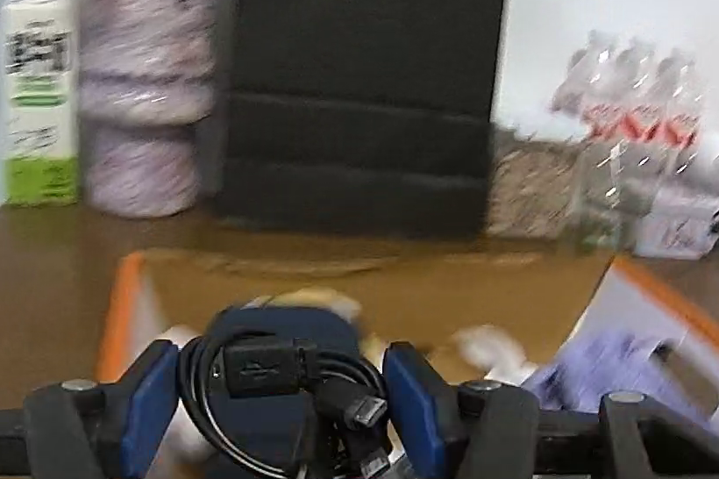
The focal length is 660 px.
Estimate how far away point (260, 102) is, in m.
0.60
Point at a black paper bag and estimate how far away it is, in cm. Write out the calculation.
Location: (369, 5)
Endpoints: (231, 49), (495, 75)
Apparent size = √((495 − 231)² + (75 − 49)²) = 265 px
Actual size ≈ 24.9 cm
Depth = focal length × actual size ÷ apparent size = 660 × 24.9 ÷ 265 = 62.0 cm
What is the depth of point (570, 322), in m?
0.44
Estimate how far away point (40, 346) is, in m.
0.39
